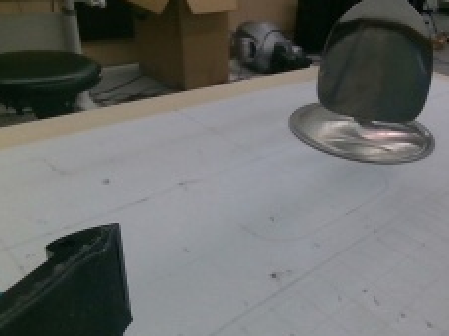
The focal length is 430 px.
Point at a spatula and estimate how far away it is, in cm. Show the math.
Position in the image: (376, 68)
Edge pixels: (327, 46), (431, 54)
Size in the image = sqrt((431 - 327)^2 + (54 - 46)^2) = 104 px
True size ≈ 7.5 cm
Depth = focal length * true size / size in the image = 430 * 7.5 / 104 = 31.0 cm
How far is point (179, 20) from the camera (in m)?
1.993
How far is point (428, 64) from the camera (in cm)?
30.6
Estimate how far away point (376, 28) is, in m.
0.301
